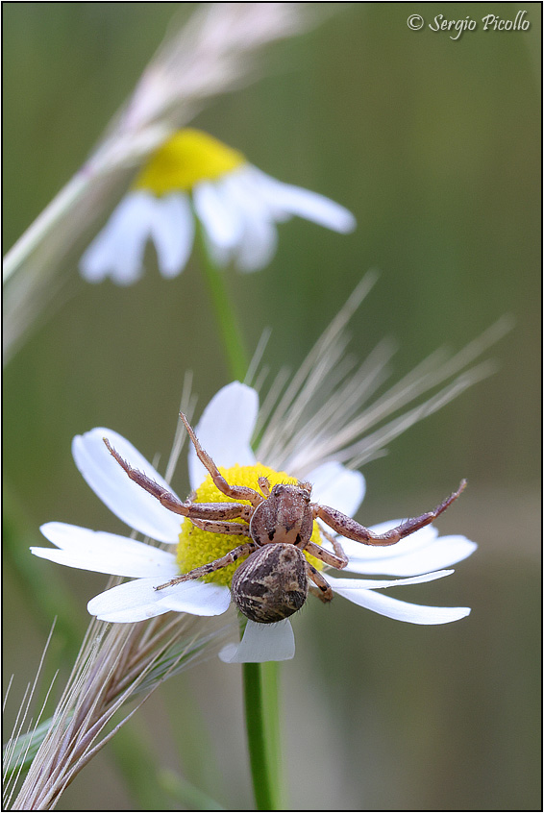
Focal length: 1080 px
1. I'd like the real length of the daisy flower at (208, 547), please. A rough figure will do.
Roughly 2 centimeters at its longest.
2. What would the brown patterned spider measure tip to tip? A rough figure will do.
close to 2 centimeters
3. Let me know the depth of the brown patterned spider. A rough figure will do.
About 6 centimeters from the camera.
